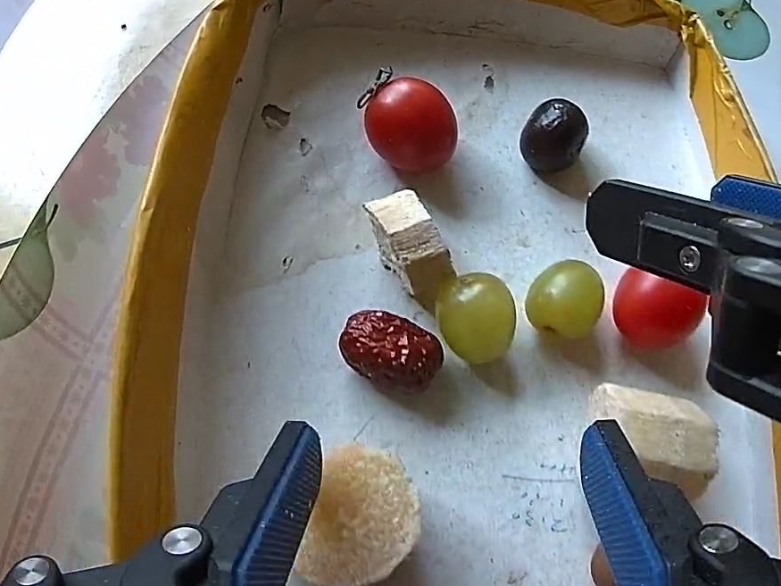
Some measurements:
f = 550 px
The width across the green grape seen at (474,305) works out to 2.2 centimetres.
